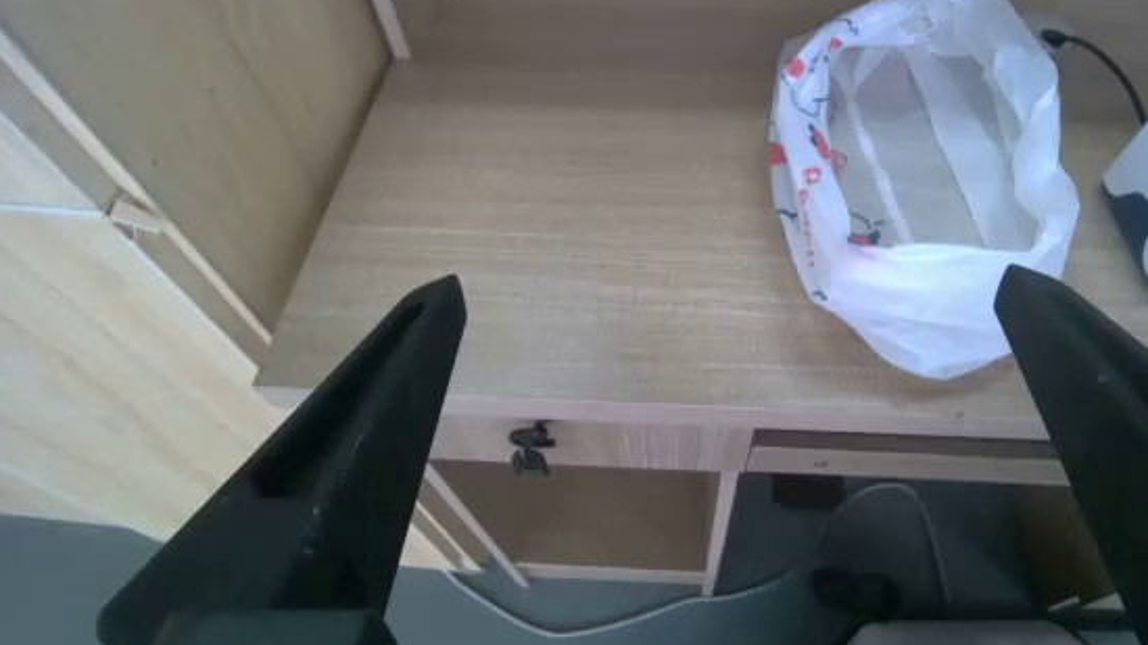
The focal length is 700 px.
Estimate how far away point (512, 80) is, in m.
0.596
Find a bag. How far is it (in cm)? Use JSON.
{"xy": [925, 193], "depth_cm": 52.4}
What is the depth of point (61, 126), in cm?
33.4
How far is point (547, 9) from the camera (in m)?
0.654
